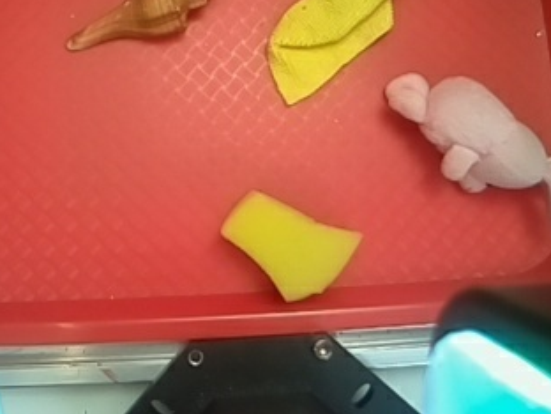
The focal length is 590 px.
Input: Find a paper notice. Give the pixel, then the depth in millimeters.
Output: I'd need a view that shows the paper notice, and this one doesn't.
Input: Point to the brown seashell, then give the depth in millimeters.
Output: 149,4, 267 mm
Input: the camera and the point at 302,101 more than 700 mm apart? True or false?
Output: False
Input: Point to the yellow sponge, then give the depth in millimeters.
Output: 290,243, 269 mm
